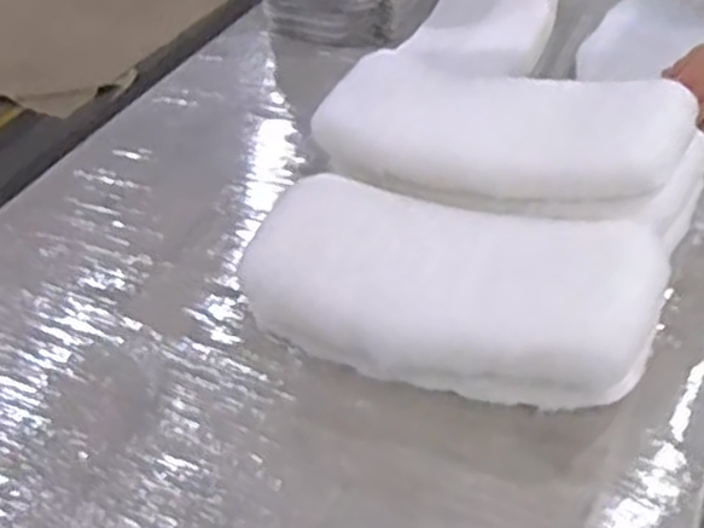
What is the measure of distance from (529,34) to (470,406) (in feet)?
2.780

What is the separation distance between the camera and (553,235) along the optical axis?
1001 mm

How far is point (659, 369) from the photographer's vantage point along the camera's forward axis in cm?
104.2

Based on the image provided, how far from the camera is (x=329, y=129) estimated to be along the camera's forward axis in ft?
3.866

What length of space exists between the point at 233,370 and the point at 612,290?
0.426 m

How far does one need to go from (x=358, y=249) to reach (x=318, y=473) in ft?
0.829

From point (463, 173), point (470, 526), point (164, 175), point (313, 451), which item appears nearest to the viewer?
point (470, 526)

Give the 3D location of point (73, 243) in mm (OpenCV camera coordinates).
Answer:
(-376, -28, 1222)

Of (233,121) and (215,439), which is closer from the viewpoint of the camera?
(215,439)

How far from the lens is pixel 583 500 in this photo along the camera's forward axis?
877 millimetres

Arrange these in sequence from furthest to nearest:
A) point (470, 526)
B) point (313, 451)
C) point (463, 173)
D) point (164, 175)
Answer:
1. point (164, 175)
2. point (463, 173)
3. point (313, 451)
4. point (470, 526)

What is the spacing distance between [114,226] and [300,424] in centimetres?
49.0

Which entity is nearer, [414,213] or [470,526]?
[470,526]

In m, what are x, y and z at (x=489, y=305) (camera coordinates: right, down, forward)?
(0.145, 0.043, 0.949)

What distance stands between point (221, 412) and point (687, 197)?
605 millimetres

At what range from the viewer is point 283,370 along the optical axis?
102.1 cm

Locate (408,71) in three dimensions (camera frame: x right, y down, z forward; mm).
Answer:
(73, -247, 1154)

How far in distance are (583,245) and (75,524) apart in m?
0.597

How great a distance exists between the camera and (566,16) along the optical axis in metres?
1.648

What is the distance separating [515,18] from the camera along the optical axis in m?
1.618

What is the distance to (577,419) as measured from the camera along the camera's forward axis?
0.936 m

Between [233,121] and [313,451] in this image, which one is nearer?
[313,451]

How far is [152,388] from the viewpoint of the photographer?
102.3 cm
